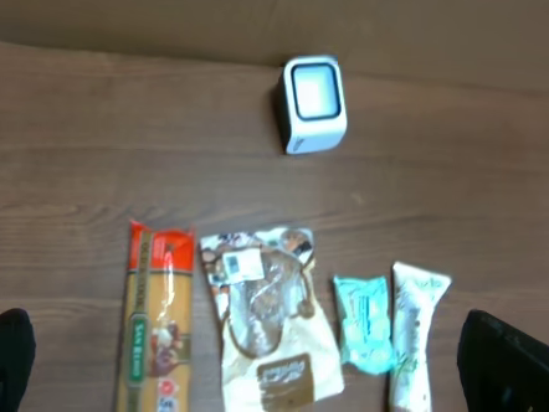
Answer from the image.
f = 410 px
Input: Is it false that the tube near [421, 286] sits right of the photo's centre?
Output: no
Input: If a level laser beam moves upward across the image from its bottom, which of the small teal packet near [367, 348] or the tube does it cross first?
Output: the small teal packet
Input: Would swinging the camera right bring the tube closer to the middle of the image?
Output: yes
